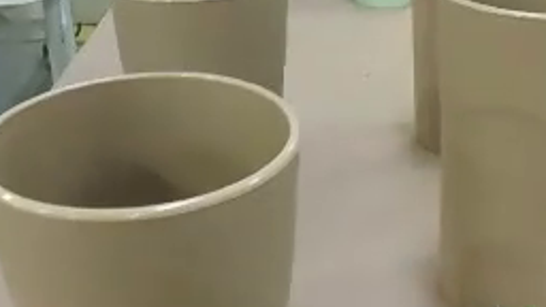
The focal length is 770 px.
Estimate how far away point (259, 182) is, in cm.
18.2
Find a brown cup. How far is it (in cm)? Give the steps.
Pixel: (210, 13)
Opposite edges: (111, 12), (285, 27)
Apparent size = √((285 − 111)² + (27 − 12)²) = 175 px
Actual size ≈ 8.2 cm
Distance = focal length × actual size ÷ apparent size = 770 × 8.2 ÷ 175 = 36.1 cm
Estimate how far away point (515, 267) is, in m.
0.339
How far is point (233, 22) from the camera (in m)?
0.342
